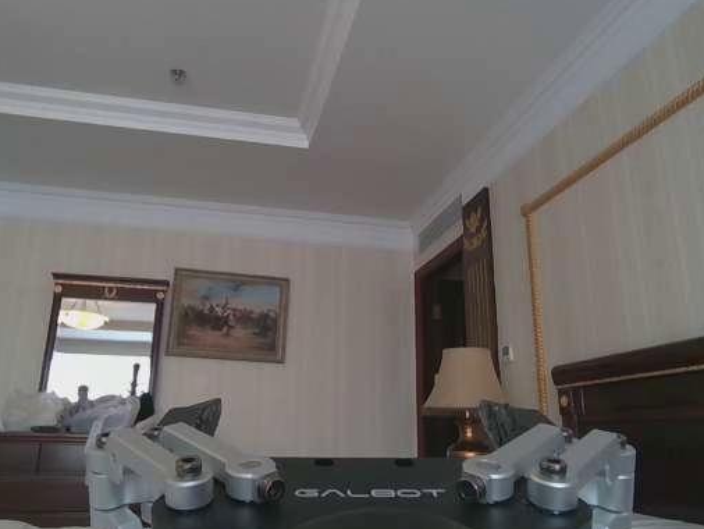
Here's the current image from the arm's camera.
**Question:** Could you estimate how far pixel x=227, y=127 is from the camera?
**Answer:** It's about 3.09 metres away.

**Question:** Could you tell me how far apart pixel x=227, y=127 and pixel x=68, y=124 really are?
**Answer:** Straight line: 0.86 metres.

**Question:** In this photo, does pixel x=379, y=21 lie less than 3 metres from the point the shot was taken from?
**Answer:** yes

